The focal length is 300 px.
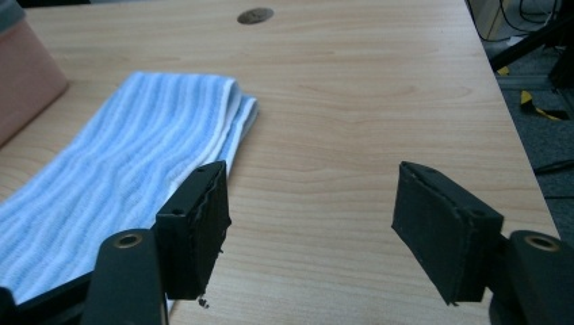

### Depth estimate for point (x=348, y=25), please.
33.2 centimetres from the camera.

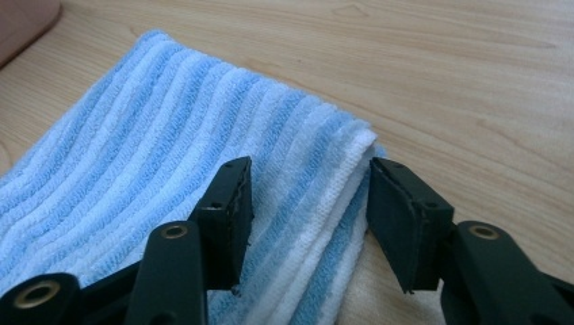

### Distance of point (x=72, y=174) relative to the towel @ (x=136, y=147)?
It comes to 2.8 centimetres.

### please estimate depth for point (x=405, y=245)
It's roughly 7.2 centimetres from the lens.

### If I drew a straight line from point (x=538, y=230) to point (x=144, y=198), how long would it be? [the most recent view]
It's about 14.1 centimetres.

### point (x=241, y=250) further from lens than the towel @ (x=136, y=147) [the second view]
no

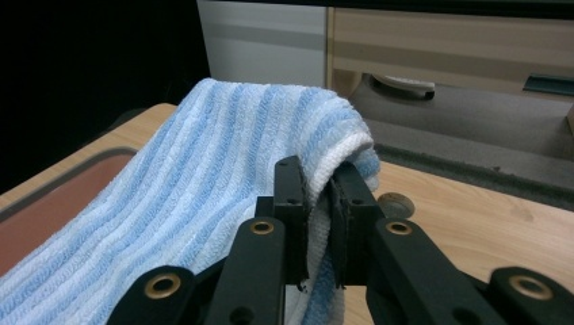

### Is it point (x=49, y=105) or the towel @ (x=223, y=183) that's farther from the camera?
Point (x=49, y=105) is the more distant one.

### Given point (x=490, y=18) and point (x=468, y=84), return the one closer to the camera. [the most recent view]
Pretty sure it's point (x=490, y=18).

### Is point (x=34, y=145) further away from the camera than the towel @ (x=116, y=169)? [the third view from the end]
yes

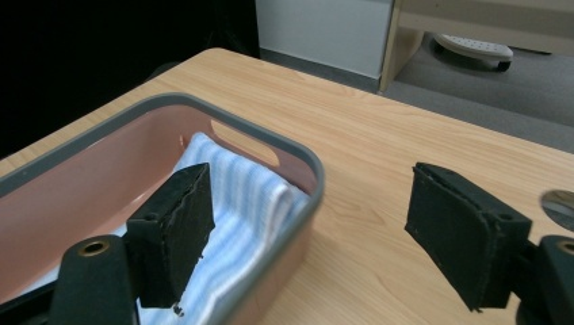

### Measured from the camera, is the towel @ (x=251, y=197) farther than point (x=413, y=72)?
no

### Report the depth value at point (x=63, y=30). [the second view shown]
It's about 19.8 centimetres away.

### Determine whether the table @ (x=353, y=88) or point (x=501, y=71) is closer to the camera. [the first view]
The table @ (x=353, y=88) is the nearer one.

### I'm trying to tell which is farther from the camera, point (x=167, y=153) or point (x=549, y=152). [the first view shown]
Point (x=549, y=152) sits farther back.

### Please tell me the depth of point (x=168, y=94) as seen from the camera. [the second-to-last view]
Close to 159.6 centimetres.

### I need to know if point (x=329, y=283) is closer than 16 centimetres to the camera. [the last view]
no

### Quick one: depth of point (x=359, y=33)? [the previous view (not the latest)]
Its depth is about 127.2 centimetres.

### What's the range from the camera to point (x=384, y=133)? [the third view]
Maybe 152.8 centimetres.

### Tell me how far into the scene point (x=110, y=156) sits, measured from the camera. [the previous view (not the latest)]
38.7 centimetres, roughly.

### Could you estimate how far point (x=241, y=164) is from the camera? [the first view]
About 21.6 centimetres.

